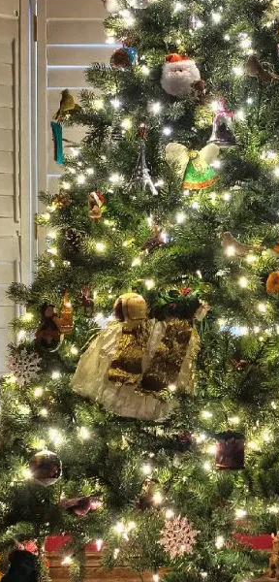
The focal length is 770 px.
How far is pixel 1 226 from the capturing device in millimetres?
3055

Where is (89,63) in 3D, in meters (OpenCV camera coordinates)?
(-0.20, -0.92, 3.11)

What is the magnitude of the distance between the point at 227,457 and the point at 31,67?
1927 millimetres

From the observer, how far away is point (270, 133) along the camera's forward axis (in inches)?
82.8

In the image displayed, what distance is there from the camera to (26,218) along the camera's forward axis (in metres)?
3.08

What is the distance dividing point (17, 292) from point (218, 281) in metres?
0.55

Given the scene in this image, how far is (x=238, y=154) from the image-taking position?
2084mm

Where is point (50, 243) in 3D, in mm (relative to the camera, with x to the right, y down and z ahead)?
(-252, -134, 2192)

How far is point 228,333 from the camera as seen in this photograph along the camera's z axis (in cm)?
199

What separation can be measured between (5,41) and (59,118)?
100 centimetres

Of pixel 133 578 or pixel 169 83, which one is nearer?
pixel 169 83

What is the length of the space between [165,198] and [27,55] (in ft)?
4.58

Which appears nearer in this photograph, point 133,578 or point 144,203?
point 144,203

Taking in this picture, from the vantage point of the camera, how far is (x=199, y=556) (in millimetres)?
1986

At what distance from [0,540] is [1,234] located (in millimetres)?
1420

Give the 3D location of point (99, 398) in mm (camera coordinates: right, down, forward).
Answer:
(-101, 269, 1938)

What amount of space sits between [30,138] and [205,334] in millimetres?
1406

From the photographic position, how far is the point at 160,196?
2.04 m

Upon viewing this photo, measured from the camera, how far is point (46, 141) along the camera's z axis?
3.10 m

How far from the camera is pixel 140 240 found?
2.10 metres

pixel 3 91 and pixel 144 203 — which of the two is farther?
pixel 3 91
